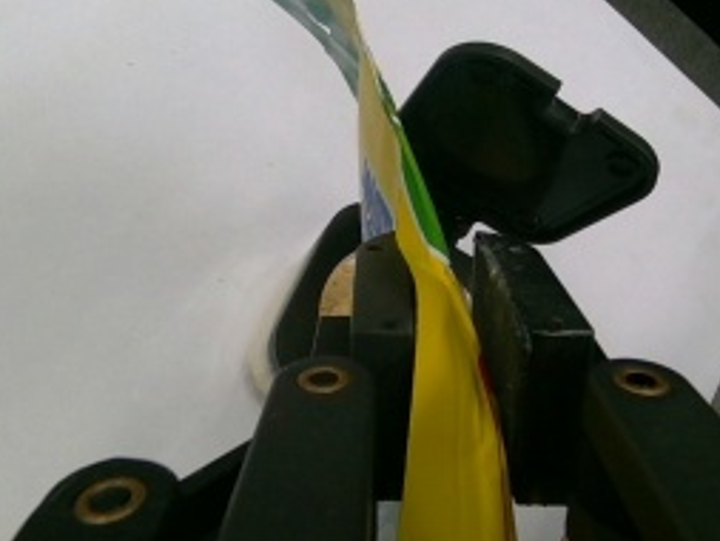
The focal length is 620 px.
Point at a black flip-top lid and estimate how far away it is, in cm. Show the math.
Location: (533, 169)
Opposite edges: (413, 97), (594, 220)
Span in the image = √((594 − 413)² + (220 − 97)²) = 219 px
Real span ≈ 7.1 cm
Distance from the camera = focal length × real span ÷ span in the image = 620 × 7.1 ÷ 219 = 20.1 cm
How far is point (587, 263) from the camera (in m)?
0.357
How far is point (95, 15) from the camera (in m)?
0.292
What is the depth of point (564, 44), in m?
0.391
